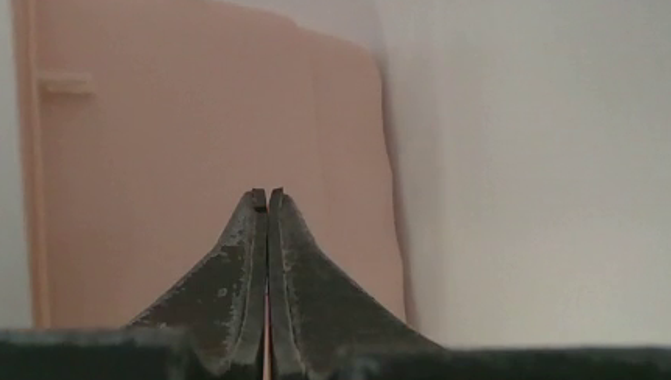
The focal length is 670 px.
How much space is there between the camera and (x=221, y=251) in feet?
0.35

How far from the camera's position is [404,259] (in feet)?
0.81

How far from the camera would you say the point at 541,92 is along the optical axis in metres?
0.20

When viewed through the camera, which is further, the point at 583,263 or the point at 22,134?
the point at 583,263

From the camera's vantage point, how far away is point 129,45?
177 millimetres

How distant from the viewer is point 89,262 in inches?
6.36

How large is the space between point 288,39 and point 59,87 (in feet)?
0.28

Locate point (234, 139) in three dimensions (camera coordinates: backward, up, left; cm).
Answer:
(-19.8, 1.5, 3.0)

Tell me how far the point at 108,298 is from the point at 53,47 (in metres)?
0.06

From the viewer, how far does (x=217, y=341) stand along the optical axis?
7.3 cm

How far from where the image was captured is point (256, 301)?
89 mm

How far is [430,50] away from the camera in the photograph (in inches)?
9.06

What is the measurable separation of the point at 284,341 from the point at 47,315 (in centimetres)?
9.7

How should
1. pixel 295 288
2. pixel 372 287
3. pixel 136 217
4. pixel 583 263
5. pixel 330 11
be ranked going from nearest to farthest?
pixel 295 288 → pixel 136 217 → pixel 583 263 → pixel 372 287 → pixel 330 11

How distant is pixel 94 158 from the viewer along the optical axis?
16.6 centimetres

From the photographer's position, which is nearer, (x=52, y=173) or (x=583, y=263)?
(x=52, y=173)

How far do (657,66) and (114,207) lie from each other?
14.2 cm

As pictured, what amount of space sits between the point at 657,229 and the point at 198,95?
0.13 meters

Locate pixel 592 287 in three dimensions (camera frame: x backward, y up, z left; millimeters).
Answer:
(-191, -26, -69)

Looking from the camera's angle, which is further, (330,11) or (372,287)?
(330,11)

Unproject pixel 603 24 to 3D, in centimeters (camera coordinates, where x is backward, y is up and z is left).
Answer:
(-18.3, 4.5, -7.1)

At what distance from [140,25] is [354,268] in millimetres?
106

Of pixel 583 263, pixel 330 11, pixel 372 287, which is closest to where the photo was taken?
pixel 583 263
